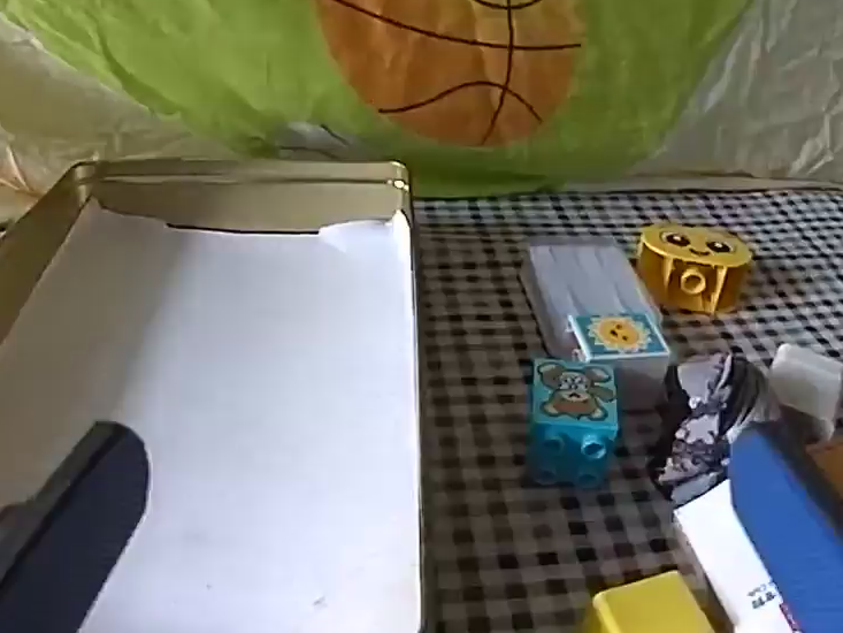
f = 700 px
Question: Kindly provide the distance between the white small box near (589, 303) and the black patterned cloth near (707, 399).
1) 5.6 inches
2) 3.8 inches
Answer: 2)

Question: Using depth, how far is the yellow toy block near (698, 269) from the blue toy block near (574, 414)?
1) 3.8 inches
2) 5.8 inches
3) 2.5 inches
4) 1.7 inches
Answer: 2)

